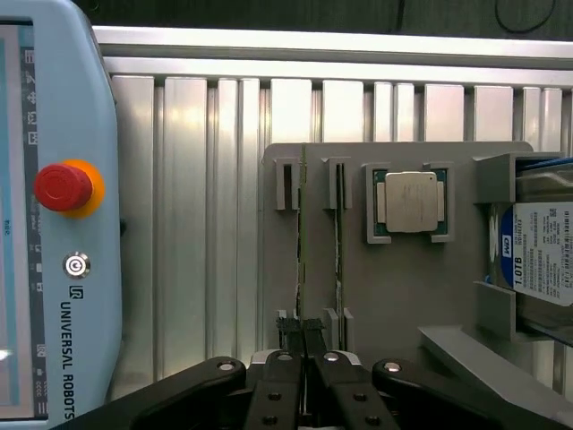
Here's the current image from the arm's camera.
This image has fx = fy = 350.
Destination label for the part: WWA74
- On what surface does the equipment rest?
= A ribbed, silver metal worktable.
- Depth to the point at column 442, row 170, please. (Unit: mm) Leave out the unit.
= 256
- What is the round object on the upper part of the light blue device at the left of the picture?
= It is a red push button with an orange-yellow base, resembling an emergency stop button.
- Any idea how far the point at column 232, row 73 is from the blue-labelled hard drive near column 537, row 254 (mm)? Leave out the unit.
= 242
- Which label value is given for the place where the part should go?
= The label value given is WWA74.
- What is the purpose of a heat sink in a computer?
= A heat sink draws heat away from a component and disperses it into the surrounding air.
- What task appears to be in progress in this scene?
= A robot appears to be handling computer components that are held in a grey fixture.
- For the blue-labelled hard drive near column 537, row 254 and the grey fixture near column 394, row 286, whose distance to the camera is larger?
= grey fixture
